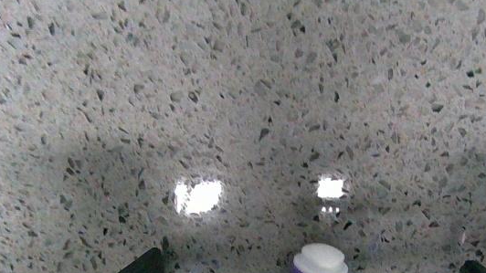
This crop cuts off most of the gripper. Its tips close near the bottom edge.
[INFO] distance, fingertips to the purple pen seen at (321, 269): 8 mm
